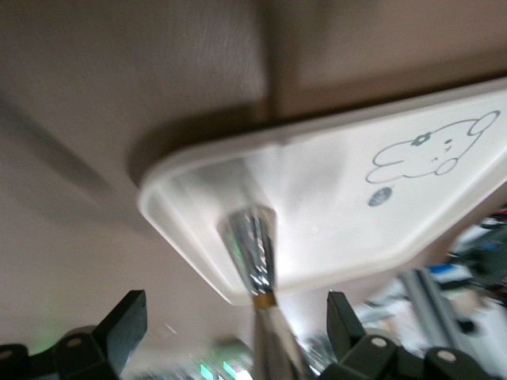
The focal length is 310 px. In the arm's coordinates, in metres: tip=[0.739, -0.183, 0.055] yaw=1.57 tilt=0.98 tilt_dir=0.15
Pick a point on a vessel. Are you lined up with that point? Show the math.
Vessel: at (253, 253)
Going straight down, the gripper lands at: (219, 219)
Gap right in the picture ≈ 0.015 m
Gap up in the picture ≈ -0.001 m
Picture right, in the arm's axes = (cos(yaw), sin(yaw)) = (cos(1.57), sin(1.57)) = (0.001, 1.000)
Picture up, in the arm's axes = (-sin(yaw), cos(yaw)) = (-1.000, 0.001)
Move = gap right * picture right + gap up * picture up = 0.015 * (0.001, 1.000) + (-0.001) * (-1.000, 0.001) = (0.001, 0.015) m
Target = tip + move = (0.739, -0.183) + (0.001, 0.015) = (0.740, -0.168) m
Distance to move = sqrt(0.001^2 + 0.015^2) = 0.015 m
Lined up (within 0.02 m)? 0.015 < 0.02, so yes
